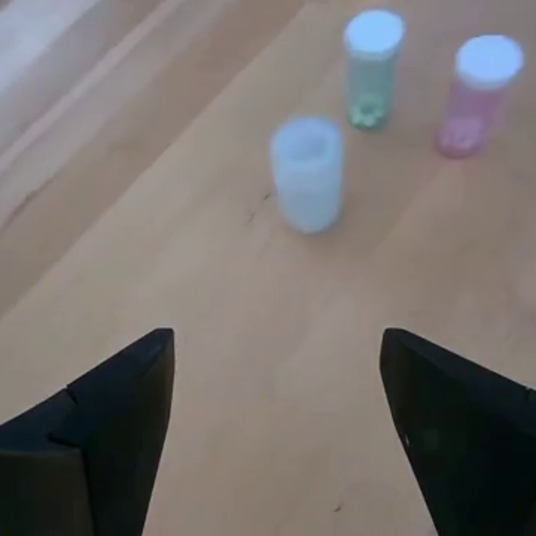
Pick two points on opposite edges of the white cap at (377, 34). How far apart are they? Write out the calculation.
True span: about 2.7 cm
Edge pixels: (344, 34), (404, 34)
Apparent span = 404 - 344 = 60 px
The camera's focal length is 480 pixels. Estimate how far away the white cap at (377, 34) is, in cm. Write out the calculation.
Distance from the camera = focal length * true span / apparent span = 480 * 2.7 / 60 = 21.6 cm
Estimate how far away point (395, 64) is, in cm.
23.8
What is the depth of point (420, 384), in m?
0.085
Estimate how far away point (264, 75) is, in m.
0.311
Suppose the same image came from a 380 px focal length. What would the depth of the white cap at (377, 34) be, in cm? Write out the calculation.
Distance from the camera = focal length * true span / apparent span = 380 * 2.7 / 60 = 17.1 cm
